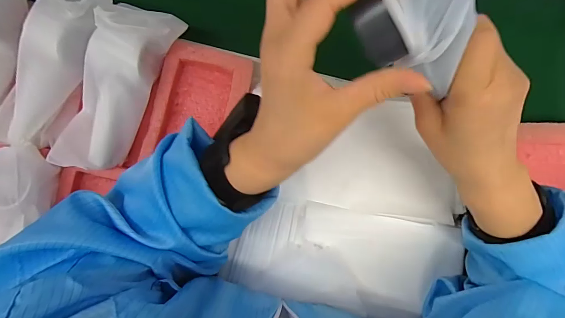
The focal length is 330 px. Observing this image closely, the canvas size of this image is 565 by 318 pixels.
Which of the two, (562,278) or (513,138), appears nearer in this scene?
(513,138)

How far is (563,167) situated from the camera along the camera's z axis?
15.23 inches

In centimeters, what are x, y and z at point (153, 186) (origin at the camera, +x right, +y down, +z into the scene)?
(-11.0, 2.3, 27.8)

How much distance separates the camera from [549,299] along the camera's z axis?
25.6cm

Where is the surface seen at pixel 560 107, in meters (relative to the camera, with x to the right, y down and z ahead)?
(0.386, -0.072, 0.454)

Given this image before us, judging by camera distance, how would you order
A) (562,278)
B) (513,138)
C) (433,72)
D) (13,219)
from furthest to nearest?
(13,219) → (562,278) → (513,138) → (433,72)

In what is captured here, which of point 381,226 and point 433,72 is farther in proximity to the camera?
point 381,226

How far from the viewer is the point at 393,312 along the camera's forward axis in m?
0.363

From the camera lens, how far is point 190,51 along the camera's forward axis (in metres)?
0.366

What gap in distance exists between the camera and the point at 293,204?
369mm

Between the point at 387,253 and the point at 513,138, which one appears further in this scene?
the point at 387,253

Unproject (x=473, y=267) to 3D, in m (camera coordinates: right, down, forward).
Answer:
(0.193, 0.110, 0.335)

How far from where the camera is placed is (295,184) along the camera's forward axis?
36.8 centimetres

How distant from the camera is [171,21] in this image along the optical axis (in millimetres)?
341

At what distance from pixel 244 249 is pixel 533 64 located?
1.583 ft

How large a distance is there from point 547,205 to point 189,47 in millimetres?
380

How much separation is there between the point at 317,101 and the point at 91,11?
0.898 ft

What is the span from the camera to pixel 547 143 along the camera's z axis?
37.8 centimetres

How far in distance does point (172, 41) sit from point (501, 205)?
352 millimetres

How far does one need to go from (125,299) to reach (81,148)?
19.2 centimetres

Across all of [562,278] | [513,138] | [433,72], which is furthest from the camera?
[562,278]

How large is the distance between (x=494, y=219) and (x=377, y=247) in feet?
0.401

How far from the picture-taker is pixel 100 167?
35.4cm
